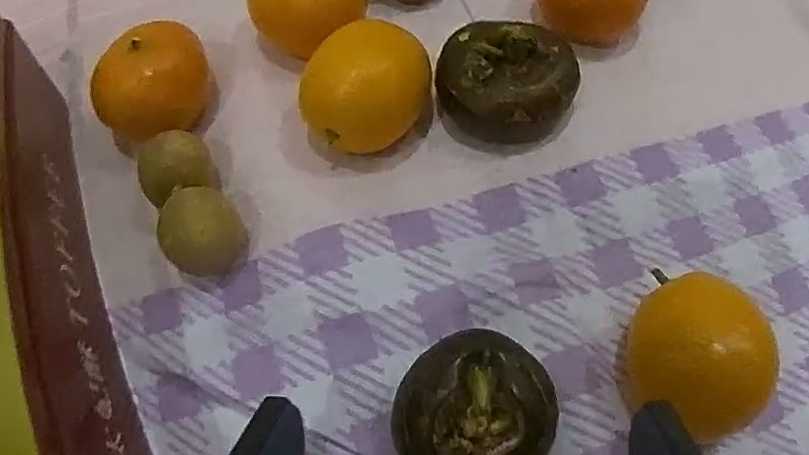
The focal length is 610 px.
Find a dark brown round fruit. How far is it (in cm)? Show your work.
Position in the image: (475, 415)
Edge pixels: (398, 392), (554, 436)
Span in the image = √((554 - 398)² + (436 - 392)²) = 162 px
True span ≈ 3.6 cm
Depth = focal length × true span / span in the image = 610 × 3.6 / 162 = 13.6 cm
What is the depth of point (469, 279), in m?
0.153
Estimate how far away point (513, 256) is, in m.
0.159
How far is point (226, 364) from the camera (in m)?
0.144
